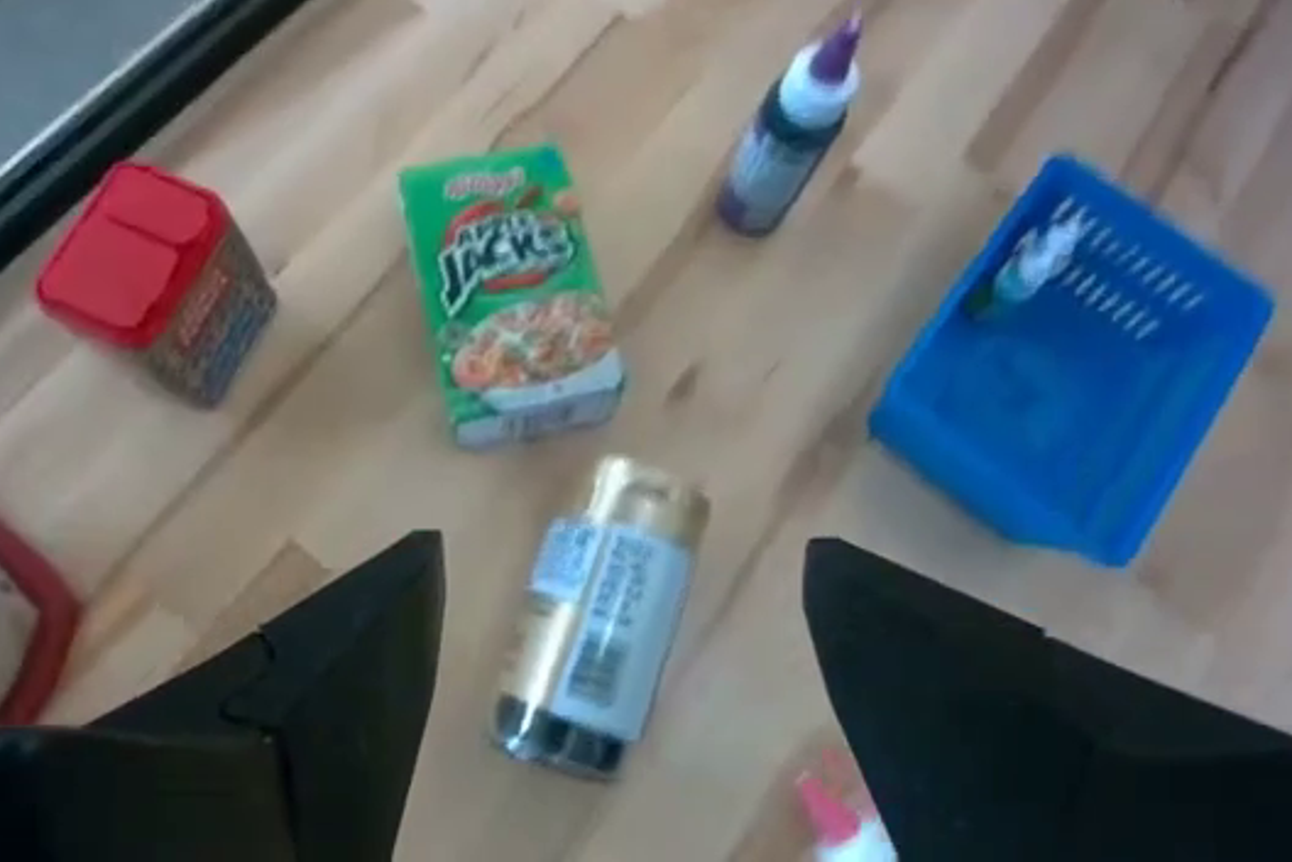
Need to know how long the can @ <600, 610> is before moving on. (in mm) Leave out the unit.
110
how wide the can @ <600, 610> is? (in mm) Leave out the unit.
57
How far does the green carton @ <507, 290> lie from the point of view of this shot? (in mm) Leave out the unit.
328
